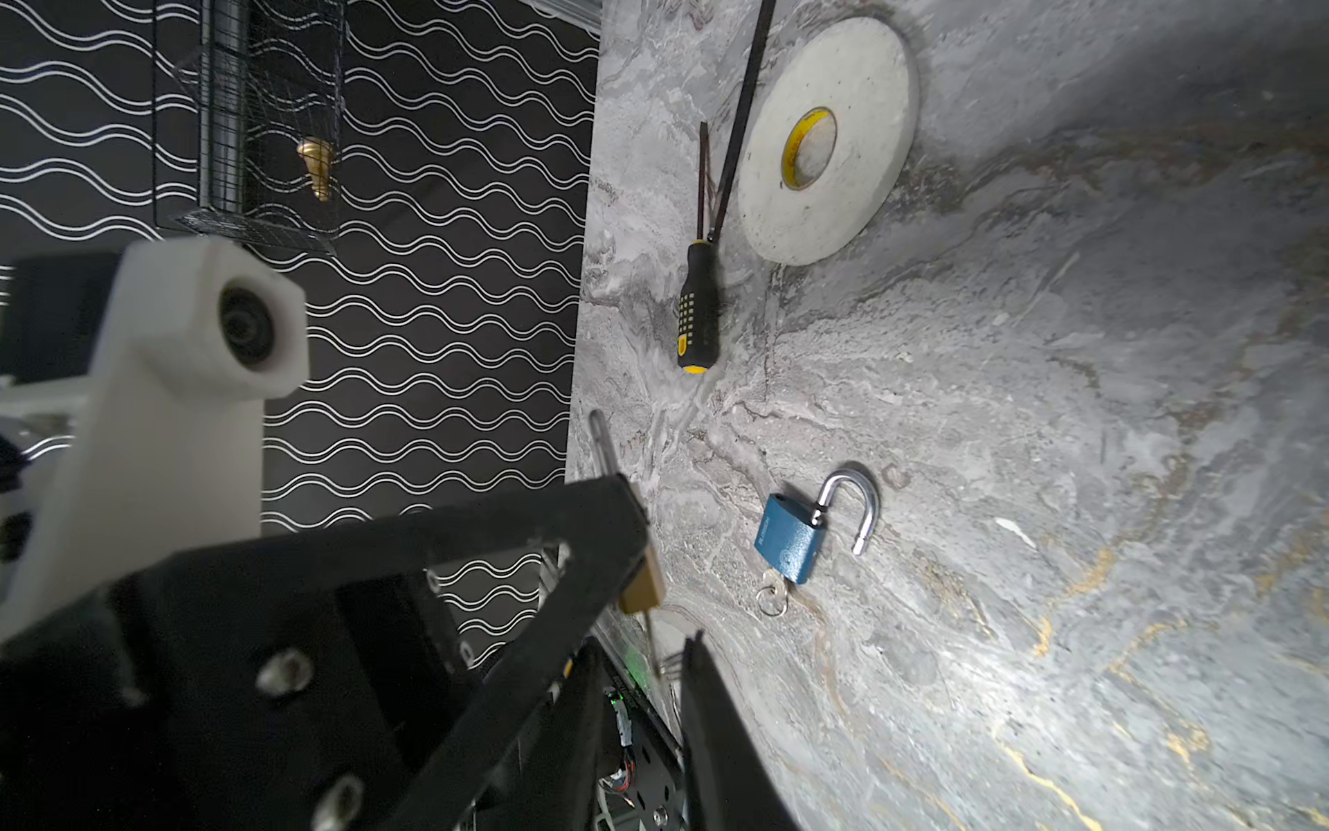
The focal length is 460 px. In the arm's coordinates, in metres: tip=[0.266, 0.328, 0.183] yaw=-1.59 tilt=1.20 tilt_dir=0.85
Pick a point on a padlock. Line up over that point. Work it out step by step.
Padlock: at (791, 529)
Going straight down, the gripper lands at: (636, 669)
Offset right in the image ≈ -0.111 m, after correcting for the viewing angle (in raw pixels, the point is right of the landing spot)
Offset up in the image ≈ 0.014 m
Image right, in the arm's axes = (cos(yaw), sin(yaw)) = (cos(-1.59), sin(-1.59)) = (-0.019, -1.000)
Image up, in the arm's axes = (-sin(yaw), cos(yaw)) = (1.000, -0.019)
Move = offset right · image right + offset up · image up = -0.111 · (-0.019, -1.000) + 0.014 · (1.000, -0.019) = (0.016, 0.111) m
Target = tip + move = (0.266, 0.328) + (0.016, 0.111) = (0.282, 0.439) m
Length of the move = √(0.016² + 0.111²) = 0.112 m
Lined up before moving (within 0.02 m)? 0.112 ≥ 0.02, so no
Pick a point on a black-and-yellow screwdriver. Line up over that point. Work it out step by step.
Black-and-yellow screwdriver: at (698, 298)
Going straight down, the gripper lands at: (636, 669)
Offset right in the image ≈ -0.176 m, after correcting for the viewing angle (in raw pixels, the point is right of the landing spot)
Offset up in the image ≈ 0.165 m
Image right, in the arm's axes = (cos(yaw), sin(yaw)) = (cos(-1.59), sin(-1.59)) = (-0.019, -1.000)
Image up, in the arm's axes = (-sin(yaw), cos(yaw)) = (1.000, -0.019)
Move = offset right · image right + offset up · image up = -0.176 · (-0.019, -1.000) + 0.165 · (1.000, -0.019) = (0.168, 0.173) m
Target = tip + move = (0.266, 0.328) + (0.168, 0.173) = (0.434, 0.501) m
Length of the move = √(0.168² + 0.173²) = 0.241 m
Lined up before moving (within 0.02 m)? 0.241 ≥ 0.02, so no
